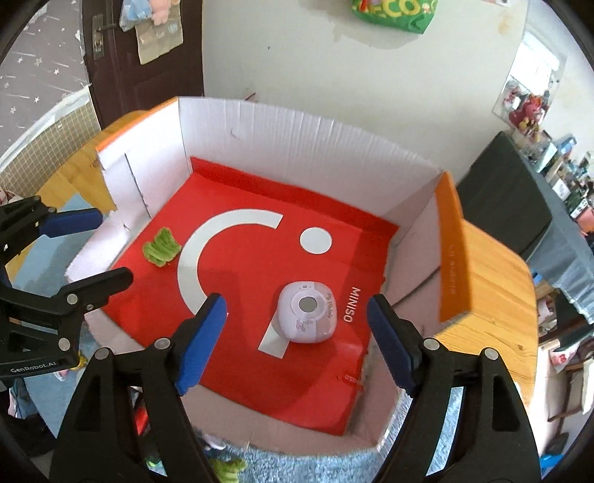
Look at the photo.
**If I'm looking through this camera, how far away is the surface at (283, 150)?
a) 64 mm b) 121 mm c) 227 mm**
c

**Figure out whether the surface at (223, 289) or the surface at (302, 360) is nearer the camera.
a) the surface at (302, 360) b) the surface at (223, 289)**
a

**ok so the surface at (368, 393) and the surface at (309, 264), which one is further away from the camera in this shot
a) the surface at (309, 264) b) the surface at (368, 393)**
a

